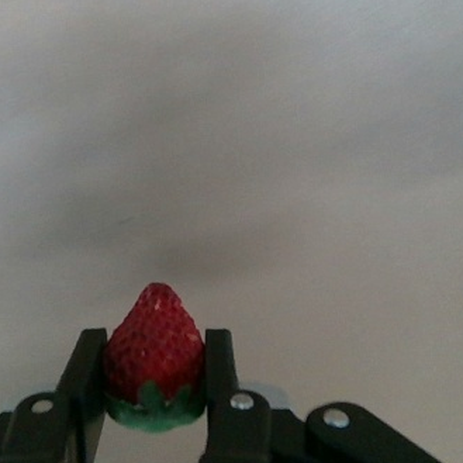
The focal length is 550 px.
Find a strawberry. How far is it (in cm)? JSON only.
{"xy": [155, 351], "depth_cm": 13.9}
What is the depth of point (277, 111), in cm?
26.0
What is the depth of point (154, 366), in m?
0.136
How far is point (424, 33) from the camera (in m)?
0.244
